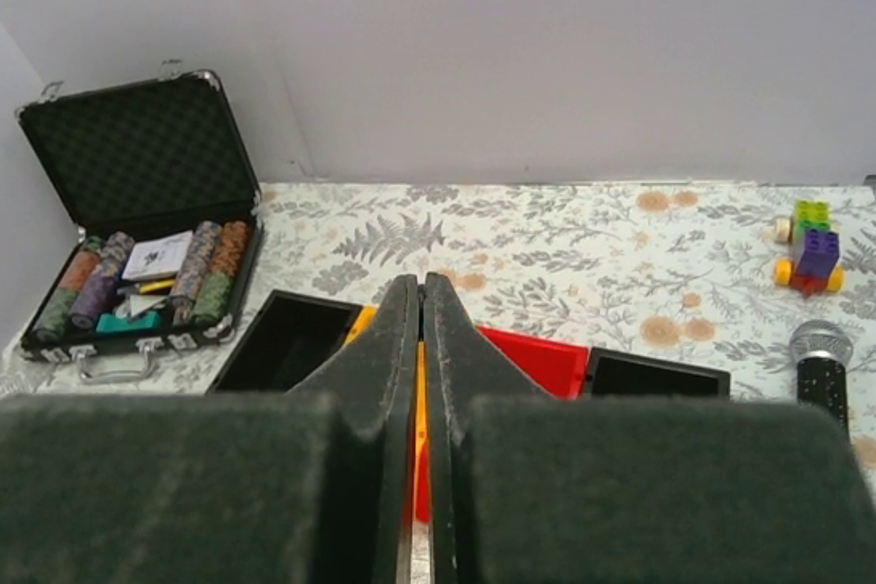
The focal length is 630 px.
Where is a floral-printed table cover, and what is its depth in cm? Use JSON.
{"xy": [658, 271], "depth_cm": 73.1}
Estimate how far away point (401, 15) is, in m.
0.775
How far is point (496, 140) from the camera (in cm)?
87.2
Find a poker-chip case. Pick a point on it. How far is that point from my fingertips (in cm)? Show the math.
Where the fingertips would meet: pixel (423, 288), depth ≈ 14.9 cm
Poker-chip case: pixel (145, 159), depth ≈ 89.8 cm
Ahead = object depth − fingertip depth = 89.8 − 14.9 = 74.9 cm
Right of the fingertips ≈ -40.5 cm
Down from the fingertips ≈ -8.8 cm
Total distance = √(ahead² + right² + down²) = √(74.9² + (-40.5)² + (-8.8)²) = 85.6 cm
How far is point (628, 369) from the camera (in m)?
0.574
